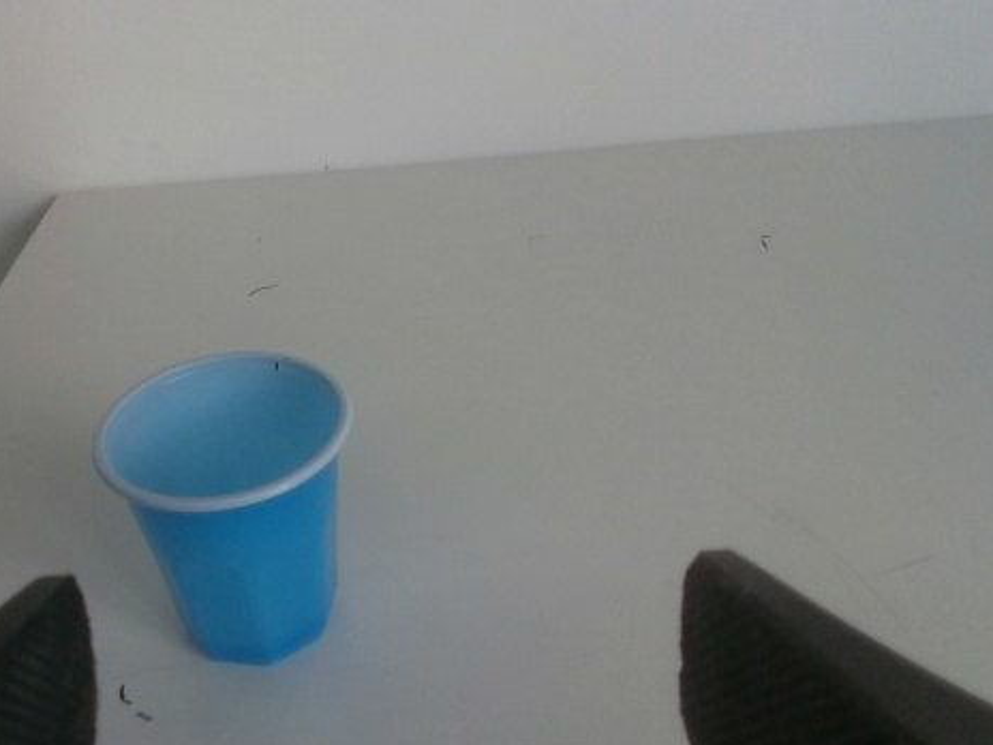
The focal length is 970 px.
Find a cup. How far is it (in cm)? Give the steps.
Pixel: (219, 442)
Edges: (183, 364), (327, 620)
Span in the image = sqrt((327 - 183)^2 + (620 - 364)^2) = 294 px
Real span ≈ 9.4 cm
Depth = focal length * real span / span in the image = 970 * 9.4 / 294 = 31.0 cm
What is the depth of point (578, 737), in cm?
27.4
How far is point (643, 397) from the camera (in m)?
0.409
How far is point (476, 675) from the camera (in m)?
0.295
